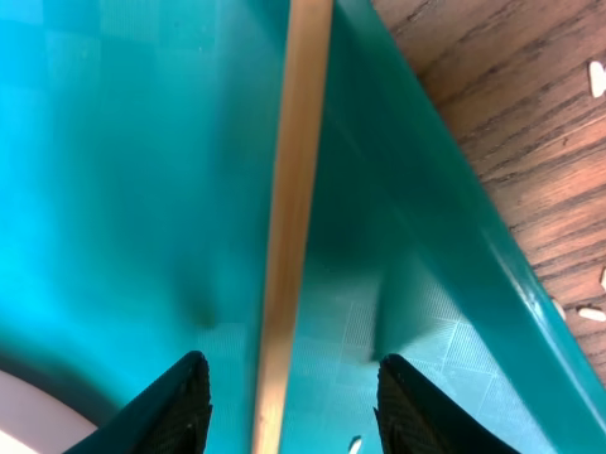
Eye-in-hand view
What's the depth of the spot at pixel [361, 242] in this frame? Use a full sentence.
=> The spot at pixel [361, 242] has a depth from the camera of 0.093 metres.
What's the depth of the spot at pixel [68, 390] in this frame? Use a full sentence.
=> The spot at pixel [68, 390] has a depth from the camera of 0.123 metres.
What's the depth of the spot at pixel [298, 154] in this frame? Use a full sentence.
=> The spot at pixel [298, 154] has a depth from the camera of 0.086 metres.
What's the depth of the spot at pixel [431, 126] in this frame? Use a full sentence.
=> The spot at pixel [431, 126] has a depth from the camera of 0.082 metres.
